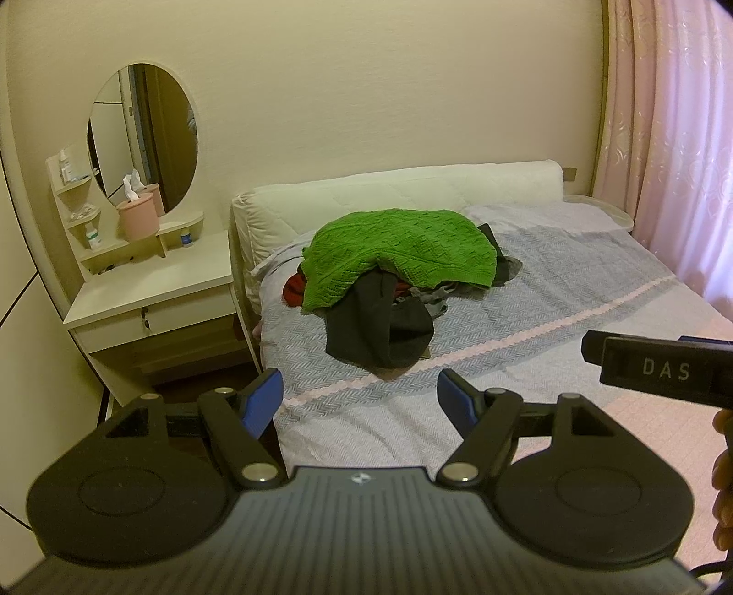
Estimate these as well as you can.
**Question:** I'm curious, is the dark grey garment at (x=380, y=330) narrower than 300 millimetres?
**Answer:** Yes

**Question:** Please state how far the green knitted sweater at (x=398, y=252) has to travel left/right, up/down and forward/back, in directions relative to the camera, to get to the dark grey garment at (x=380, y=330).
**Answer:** Left: 44 millimetres, down: 157 millimetres and back: 72 millimetres

